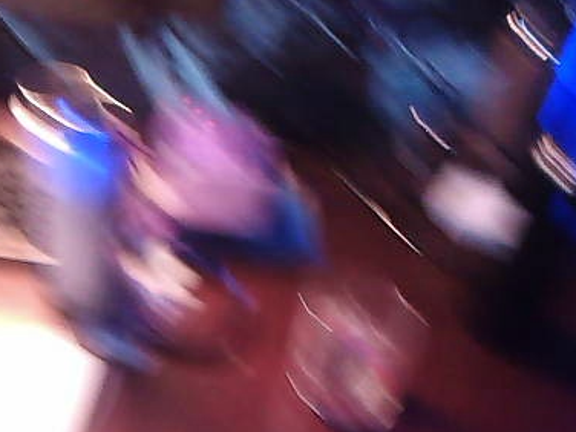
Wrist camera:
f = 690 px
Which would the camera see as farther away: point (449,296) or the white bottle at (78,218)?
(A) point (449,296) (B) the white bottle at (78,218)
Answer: (A)
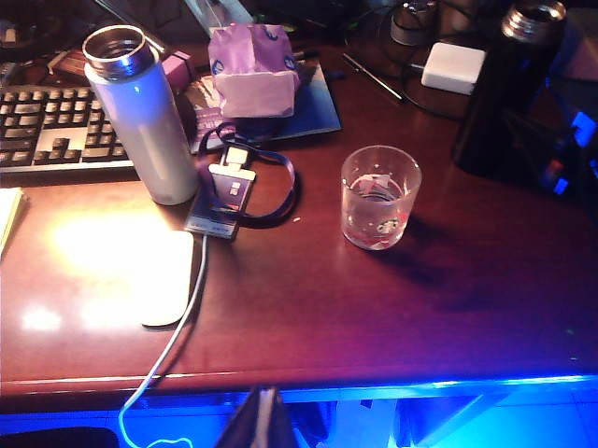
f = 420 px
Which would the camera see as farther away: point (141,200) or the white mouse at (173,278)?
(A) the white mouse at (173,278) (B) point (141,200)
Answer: (B)
